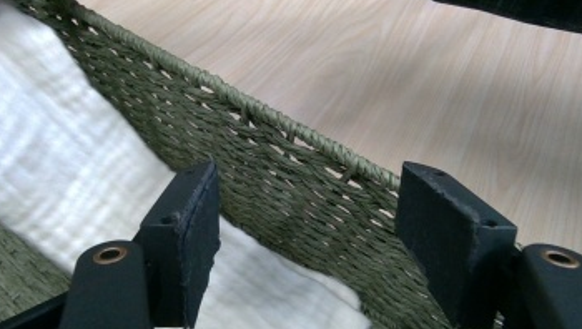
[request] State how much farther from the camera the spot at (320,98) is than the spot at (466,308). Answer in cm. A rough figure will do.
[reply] 25
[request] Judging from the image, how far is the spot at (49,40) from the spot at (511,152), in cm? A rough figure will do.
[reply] 35
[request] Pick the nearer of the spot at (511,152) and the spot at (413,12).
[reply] spot at (511,152)
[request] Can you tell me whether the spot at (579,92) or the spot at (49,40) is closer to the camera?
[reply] spot at (49,40)
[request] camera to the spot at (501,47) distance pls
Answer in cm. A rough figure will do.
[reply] 41
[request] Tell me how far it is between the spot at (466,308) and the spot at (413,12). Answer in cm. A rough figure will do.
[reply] 42
